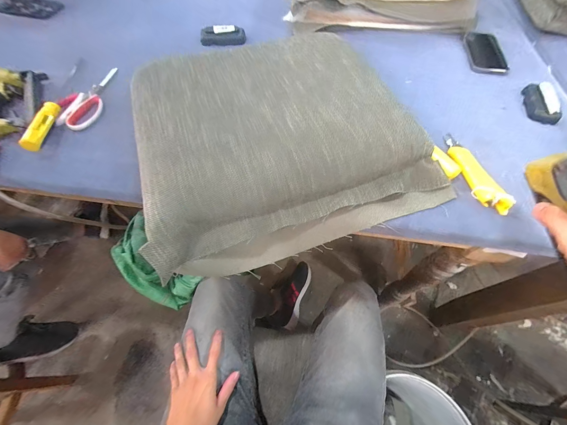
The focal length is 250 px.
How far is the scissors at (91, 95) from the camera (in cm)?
49.2
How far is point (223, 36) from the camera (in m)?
0.609
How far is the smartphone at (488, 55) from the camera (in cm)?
61.0
